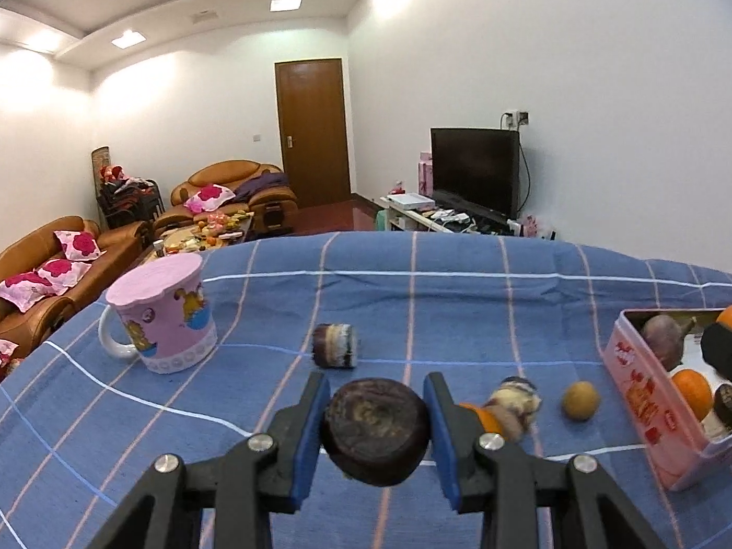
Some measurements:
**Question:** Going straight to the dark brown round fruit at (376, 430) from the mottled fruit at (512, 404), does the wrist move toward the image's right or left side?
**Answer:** left

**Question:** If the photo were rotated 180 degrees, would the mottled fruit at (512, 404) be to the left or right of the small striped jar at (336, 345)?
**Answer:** left

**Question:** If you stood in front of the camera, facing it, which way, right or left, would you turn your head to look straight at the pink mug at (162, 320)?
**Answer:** right

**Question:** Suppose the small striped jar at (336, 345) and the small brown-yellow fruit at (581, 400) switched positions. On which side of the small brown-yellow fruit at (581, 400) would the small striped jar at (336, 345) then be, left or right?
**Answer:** right

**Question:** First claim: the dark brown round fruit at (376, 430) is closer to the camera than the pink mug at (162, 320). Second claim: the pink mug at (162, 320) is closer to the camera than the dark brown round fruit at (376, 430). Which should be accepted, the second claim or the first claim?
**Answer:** the first claim

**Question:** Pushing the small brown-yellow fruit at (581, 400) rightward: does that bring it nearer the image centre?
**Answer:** no

